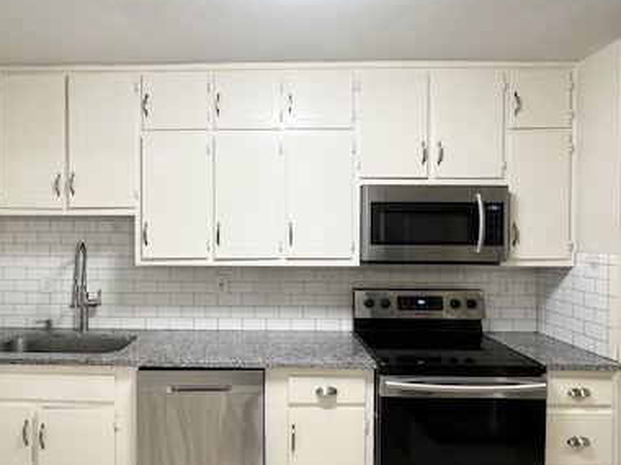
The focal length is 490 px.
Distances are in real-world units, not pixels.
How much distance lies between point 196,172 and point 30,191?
3.11ft

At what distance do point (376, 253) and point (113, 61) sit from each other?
1.77 metres

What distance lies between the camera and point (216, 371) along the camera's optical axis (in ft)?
7.55

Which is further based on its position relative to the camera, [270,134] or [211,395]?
[270,134]

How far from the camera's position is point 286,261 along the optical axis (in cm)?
272

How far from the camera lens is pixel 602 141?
2.66 m

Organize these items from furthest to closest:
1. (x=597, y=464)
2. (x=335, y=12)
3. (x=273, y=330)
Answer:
(x=273, y=330) → (x=597, y=464) → (x=335, y=12)

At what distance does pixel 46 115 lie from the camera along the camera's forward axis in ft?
8.60

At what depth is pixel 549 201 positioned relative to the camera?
9.22 ft

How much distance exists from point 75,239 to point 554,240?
9.06ft

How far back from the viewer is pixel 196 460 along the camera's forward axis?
7.47 feet

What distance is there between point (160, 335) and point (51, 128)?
134cm

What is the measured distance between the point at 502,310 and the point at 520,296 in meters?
0.14

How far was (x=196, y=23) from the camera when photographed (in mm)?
2163

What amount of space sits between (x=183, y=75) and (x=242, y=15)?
712 millimetres

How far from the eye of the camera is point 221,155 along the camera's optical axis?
2.68 m

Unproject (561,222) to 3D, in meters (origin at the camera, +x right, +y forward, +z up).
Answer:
(1.33, 2.81, 0.05)

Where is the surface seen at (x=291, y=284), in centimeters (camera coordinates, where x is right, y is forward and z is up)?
(-13, 302, -32)

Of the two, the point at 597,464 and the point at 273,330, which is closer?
the point at 597,464

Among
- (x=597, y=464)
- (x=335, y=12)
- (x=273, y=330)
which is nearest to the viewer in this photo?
(x=335, y=12)

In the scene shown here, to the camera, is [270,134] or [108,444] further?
[270,134]

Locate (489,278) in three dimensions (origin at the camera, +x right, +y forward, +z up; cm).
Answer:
(107, 313, -28)

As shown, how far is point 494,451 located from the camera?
235cm
